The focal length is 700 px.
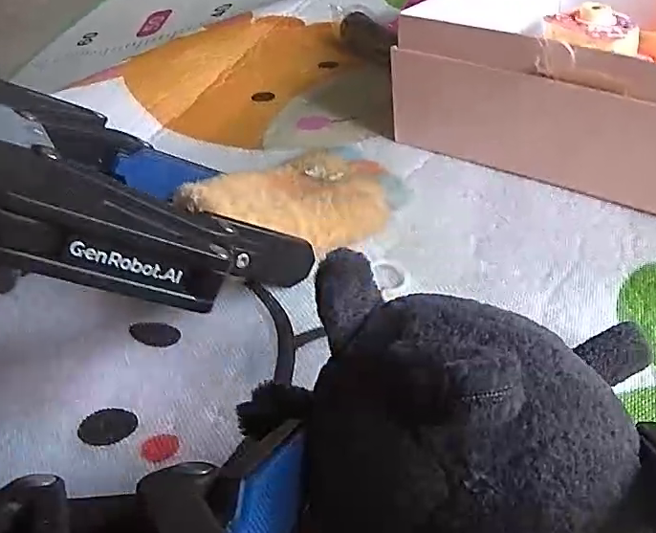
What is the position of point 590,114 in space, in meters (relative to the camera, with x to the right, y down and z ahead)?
(0.105, -0.063, 0.271)

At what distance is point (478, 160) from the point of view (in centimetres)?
32.1

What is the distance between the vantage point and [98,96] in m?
0.426

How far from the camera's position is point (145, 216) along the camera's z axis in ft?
0.642

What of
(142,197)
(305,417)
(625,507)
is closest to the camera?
(625,507)

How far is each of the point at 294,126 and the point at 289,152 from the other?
0.031 metres

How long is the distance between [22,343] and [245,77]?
0.249 m

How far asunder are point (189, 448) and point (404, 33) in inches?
8.19

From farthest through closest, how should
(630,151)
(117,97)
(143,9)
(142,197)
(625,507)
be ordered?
(143,9) > (117,97) > (630,151) > (142,197) > (625,507)

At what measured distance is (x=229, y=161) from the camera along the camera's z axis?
13.84 inches

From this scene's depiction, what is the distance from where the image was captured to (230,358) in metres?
0.236

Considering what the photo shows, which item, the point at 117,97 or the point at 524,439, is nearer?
the point at 524,439

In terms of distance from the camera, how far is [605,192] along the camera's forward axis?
0.935 ft

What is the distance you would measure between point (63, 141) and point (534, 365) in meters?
0.209

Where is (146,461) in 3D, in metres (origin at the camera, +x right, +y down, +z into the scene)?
(-0.055, 0.057, 0.201)

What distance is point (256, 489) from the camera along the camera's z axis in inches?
3.95

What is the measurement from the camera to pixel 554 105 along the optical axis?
280 mm

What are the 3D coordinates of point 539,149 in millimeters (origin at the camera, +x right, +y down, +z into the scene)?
(91, -51, 296)

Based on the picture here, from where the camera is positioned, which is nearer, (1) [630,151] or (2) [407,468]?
(2) [407,468]

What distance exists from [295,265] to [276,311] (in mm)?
26

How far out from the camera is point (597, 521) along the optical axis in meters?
0.092

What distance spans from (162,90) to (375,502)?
1.220ft

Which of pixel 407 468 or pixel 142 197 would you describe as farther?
pixel 142 197
